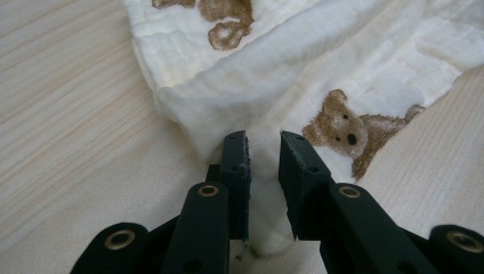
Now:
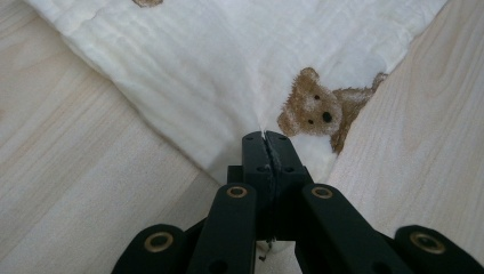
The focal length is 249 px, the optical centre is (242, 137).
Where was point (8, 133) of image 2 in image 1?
hidden
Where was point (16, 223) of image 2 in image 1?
out of view
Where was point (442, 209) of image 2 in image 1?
out of view
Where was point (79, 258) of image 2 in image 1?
out of view
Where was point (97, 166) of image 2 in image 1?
out of view
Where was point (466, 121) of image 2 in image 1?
out of view
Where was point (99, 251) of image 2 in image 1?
out of view
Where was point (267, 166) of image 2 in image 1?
on the gripper
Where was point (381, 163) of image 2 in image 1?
out of view
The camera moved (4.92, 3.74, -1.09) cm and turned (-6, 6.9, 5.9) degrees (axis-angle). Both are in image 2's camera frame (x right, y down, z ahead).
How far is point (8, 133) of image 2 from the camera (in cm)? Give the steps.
Match in image 1: hidden, so can't triangulate
Depth by eye ≈ 11.0 cm
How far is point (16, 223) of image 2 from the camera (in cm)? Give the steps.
Match in image 1: out of view, so can't triangulate
Depth by eye ≈ 9.9 cm
